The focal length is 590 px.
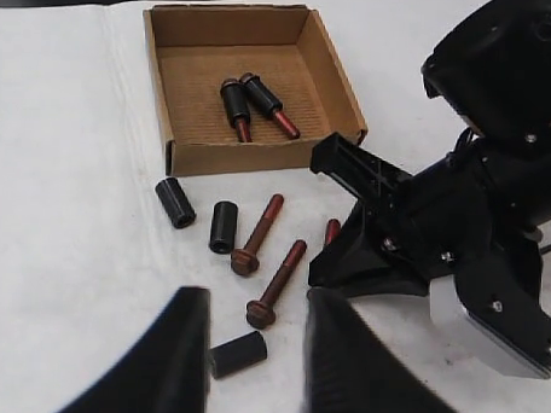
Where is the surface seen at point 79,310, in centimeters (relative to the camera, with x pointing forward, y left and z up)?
(36.7, 12.0, -6.4)

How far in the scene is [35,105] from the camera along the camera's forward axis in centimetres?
45.6

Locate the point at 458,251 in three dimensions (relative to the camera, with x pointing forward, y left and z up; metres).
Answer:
(0.304, -0.091, -0.022)

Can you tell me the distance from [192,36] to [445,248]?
1.029 ft

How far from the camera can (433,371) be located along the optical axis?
38.9 centimetres

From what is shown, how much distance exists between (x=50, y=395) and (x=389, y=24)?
0.463m

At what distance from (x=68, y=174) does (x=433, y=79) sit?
269 millimetres

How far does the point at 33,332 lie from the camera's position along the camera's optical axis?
0.354 m

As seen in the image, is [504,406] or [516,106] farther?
[504,406]

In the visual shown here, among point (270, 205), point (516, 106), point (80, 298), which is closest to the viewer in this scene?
point (516, 106)

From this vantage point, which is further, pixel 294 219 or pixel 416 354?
pixel 294 219

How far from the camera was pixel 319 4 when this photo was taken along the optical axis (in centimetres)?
60.4

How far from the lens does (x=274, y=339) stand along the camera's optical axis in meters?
0.381

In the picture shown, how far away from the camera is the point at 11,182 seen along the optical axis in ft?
1.349

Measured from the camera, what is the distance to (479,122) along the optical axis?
283 mm

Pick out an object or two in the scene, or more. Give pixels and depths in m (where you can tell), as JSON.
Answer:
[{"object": "held bolt", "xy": [331, 232]}, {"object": "cardboard box", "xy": [183, 156], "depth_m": 0.422}]

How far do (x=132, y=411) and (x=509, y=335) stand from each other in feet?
0.777

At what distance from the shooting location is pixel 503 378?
1.298 feet
